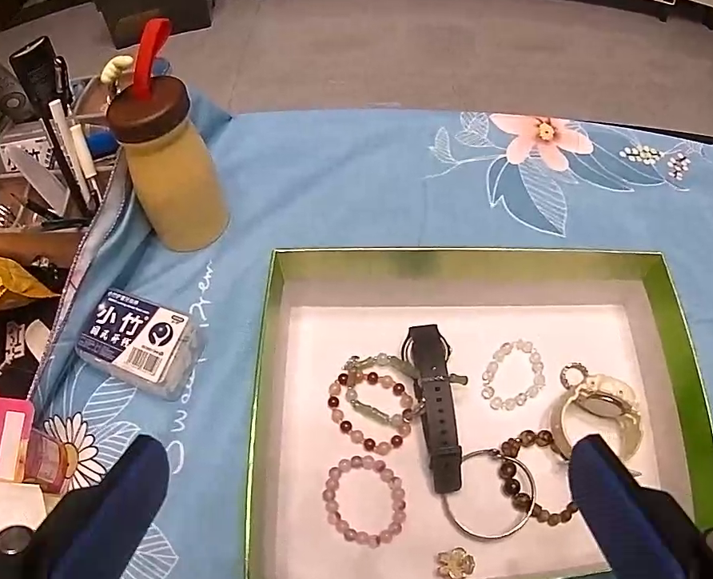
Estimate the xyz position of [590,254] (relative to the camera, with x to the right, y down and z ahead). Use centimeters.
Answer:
(15.8, -2.4, 30.5)

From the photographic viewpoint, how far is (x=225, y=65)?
4.419 feet

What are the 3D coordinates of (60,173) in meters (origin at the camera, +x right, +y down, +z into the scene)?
(-0.253, -0.100, 0.356)

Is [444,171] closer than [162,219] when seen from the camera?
No

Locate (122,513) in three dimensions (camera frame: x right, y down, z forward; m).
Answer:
(-0.049, 0.047, 0.087)

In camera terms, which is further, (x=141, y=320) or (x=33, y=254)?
(x=33, y=254)

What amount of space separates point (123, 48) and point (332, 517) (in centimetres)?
172.4

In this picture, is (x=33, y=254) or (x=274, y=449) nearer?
(x=274, y=449)

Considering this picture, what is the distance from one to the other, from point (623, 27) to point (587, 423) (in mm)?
1870

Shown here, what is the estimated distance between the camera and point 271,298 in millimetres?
300

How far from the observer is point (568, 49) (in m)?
1.396

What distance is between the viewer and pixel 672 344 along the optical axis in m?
0.287

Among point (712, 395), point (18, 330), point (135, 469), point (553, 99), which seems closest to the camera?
point (135, 469)

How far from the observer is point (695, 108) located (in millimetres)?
1273

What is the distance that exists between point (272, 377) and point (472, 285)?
15.1 cm

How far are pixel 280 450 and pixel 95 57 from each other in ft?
5.546

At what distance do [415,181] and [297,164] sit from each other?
111 millimetres

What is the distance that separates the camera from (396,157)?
0.454 m

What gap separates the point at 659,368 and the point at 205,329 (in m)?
0.340

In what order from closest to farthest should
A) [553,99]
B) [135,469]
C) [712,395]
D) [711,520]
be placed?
[135,469] → [711,520] → [712,395] → [553,99]

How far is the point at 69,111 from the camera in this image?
33.2 centimetres

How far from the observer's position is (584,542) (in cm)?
27.0

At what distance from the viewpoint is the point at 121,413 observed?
327 millimetres
